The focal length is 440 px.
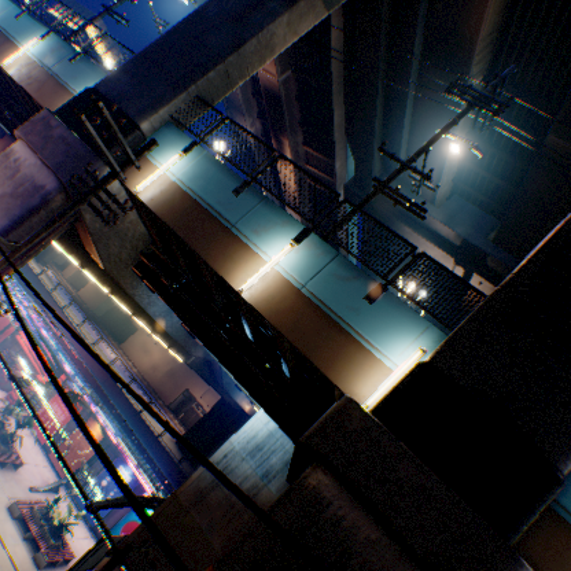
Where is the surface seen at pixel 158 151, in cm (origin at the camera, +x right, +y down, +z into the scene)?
(-410, -422, 1399)

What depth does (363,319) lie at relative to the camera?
34.3 ft

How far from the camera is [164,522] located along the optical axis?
16.9 metres

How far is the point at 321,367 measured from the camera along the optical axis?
10069 mm

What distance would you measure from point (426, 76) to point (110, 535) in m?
24.3

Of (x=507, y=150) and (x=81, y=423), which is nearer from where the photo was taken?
(x=81, y=423)

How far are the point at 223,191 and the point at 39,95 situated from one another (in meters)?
9.37

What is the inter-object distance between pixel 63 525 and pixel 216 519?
11.9m

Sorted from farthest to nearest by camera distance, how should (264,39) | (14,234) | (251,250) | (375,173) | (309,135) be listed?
1. (309,135)
2. (375,173)
3. (264,39)
4. (14,234)
5. (251,250)

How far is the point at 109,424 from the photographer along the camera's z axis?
24284 millimetres

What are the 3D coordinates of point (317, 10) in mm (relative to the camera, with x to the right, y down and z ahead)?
(1061, -9746, 16403)

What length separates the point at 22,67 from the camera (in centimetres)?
1734

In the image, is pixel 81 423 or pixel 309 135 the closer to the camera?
pixel 81 423

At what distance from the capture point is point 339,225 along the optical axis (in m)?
11.6

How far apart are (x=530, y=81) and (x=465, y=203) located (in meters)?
8.62

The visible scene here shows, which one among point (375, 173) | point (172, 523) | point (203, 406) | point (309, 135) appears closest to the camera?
point (172, 523)

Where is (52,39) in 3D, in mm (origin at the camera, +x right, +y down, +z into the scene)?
(-9567, -10011, 17863)

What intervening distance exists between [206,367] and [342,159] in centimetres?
1882

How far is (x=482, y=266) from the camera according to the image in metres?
27.6

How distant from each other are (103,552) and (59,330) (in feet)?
71.4

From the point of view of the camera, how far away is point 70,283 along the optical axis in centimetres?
6316

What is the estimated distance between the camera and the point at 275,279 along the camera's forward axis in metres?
11.3

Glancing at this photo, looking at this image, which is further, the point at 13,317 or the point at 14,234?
the point at 13,317
